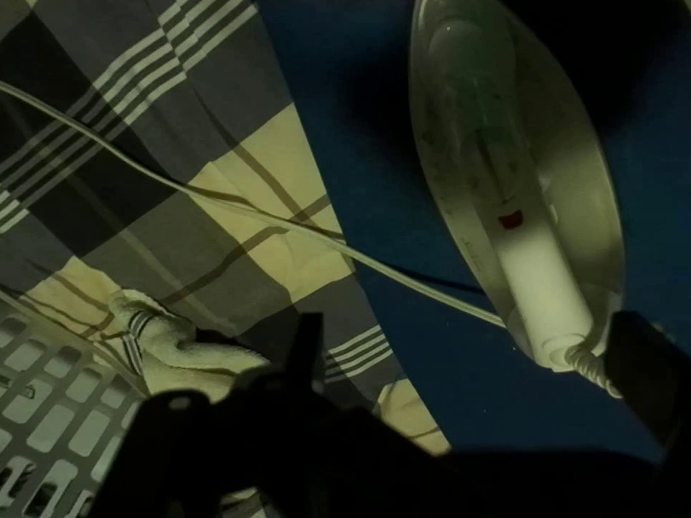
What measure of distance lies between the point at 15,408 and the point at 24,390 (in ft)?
0.082

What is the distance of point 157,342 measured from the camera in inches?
20.74

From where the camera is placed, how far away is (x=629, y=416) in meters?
0.484

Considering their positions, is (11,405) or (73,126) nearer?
(73,126)

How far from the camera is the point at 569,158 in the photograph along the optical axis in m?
0.319

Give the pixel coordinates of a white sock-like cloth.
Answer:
[186,352]

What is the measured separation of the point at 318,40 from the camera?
0.353 m

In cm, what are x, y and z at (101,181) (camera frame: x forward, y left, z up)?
(45.6, 20.5, 6.5)

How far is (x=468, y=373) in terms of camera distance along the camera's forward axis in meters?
0.496

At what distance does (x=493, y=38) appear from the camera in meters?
0.275

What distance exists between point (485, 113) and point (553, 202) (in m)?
0.104

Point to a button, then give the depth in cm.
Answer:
[510,220], 25.6 cm

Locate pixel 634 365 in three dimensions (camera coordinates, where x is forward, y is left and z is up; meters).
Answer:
(0.140, -0.079, -0.029)

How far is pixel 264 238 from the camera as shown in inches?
18.74

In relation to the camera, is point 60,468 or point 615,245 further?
point 60,468

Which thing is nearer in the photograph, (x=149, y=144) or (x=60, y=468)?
(x=149, y=144)

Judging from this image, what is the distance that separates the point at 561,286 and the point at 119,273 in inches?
16.14

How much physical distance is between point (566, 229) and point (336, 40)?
0.194 meters

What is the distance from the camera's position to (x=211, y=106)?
400 millimetres
